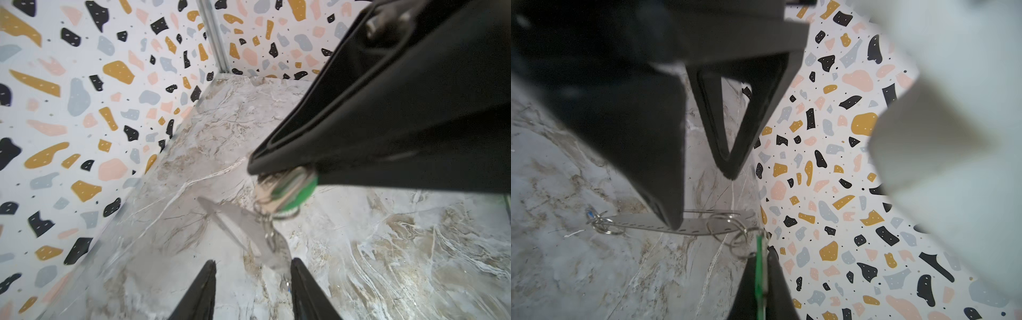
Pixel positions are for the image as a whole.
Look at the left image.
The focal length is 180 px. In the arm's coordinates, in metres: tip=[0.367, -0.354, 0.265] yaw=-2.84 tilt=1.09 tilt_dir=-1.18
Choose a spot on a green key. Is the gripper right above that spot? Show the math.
Green key: pixel (300, 195)
Going straight down, the gripper lands at: (277, 294)
Gap right in the image: about 0.026 m
Gap up in the image: about 0.014 m
Image right, in the arm's axes = (cos(yaw), sin(yaw)) = (cos(-2.84), sin(-2.84)) = (-0.955, -0.297)
Image up, in the arm's axes = (-sin(yaw), cos(yaw)) = (0.297, -0.955)
Move = gap right * image right + gap up * image up = 0.026 * (-0.955, -0.297) + 0.014 * (0.297, -0.955) = (-0.021, -0.021) m
Target = tip + move = (0.367, -0.354) + (-0.021, -0.021) = (0.346, -0.375) m
Distance to move = sqrt((-0.021)^2 + (-0.021)^2) = 0.030 m
Lined up (within 0.02 m)? 0.030 >= 0.02, so no
